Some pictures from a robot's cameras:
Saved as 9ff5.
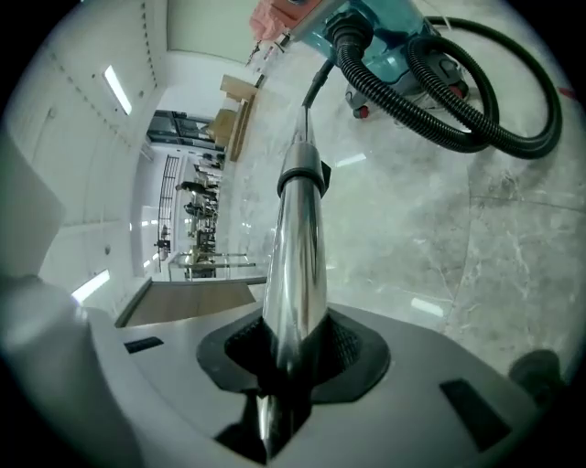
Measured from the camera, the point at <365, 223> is 0.371m away.
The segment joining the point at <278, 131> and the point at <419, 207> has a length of 1.177m.
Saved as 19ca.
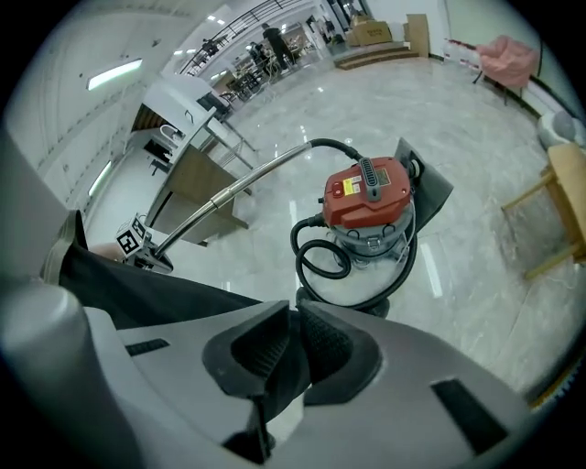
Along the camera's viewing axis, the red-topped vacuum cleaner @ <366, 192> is 0.352m out.
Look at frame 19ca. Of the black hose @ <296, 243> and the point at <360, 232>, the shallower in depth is the point at <360, 232>.
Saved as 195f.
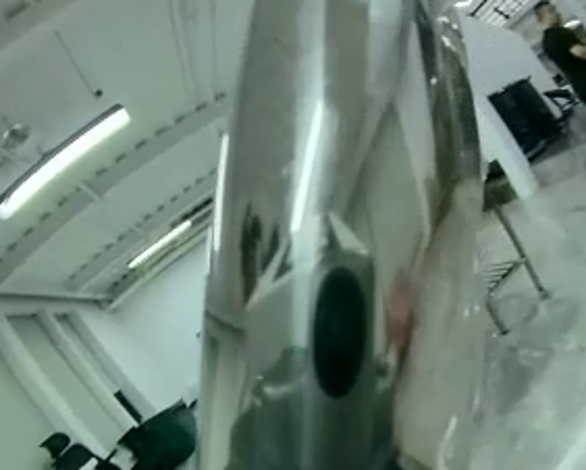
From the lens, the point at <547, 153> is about 3.389m away.
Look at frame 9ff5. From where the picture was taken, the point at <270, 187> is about 1.021m away.
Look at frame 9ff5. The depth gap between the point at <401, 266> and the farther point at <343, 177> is 0.165m.
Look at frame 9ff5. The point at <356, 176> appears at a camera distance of 0.397m.
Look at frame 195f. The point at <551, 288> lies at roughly 1.483m from the camera.
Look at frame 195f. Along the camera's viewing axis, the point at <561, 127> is 3.571m out.
